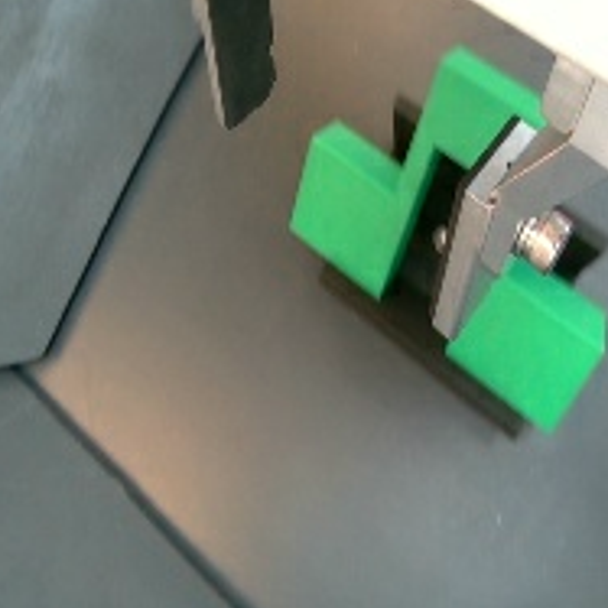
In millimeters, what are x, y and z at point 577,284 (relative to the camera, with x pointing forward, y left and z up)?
(287, -157, 8)

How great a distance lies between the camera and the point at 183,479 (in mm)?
322

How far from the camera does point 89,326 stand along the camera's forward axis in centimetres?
34.8

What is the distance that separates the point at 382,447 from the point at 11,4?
11.64 inches

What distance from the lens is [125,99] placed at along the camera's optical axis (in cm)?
33.5

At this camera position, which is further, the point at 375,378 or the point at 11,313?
the point at 11,313

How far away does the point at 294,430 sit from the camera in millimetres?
311

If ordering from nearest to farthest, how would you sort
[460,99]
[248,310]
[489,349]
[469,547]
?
[460,99], [489,349], [469,547], [248,310]

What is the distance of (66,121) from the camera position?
32.4 centimetres

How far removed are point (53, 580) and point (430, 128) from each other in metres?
0.270

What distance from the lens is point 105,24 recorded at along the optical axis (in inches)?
12.70

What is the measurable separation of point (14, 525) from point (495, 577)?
275 millimetres

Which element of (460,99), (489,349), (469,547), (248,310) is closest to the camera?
(460,99)

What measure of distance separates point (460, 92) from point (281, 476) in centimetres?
19.1

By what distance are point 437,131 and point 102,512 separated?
25.5cm

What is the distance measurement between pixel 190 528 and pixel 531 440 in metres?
0.207

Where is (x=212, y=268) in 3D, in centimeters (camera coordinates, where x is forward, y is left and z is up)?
(33.4, 6.0, 1.8)

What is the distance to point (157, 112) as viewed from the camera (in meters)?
0.345

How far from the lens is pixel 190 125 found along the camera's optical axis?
0.349 meters

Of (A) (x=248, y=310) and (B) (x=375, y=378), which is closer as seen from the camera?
(B) (x=375, y=378)

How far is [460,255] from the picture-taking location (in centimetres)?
11.1

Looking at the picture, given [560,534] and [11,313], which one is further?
[11,313]

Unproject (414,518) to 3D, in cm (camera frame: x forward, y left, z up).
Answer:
(29.1, -6.4, -9.2)
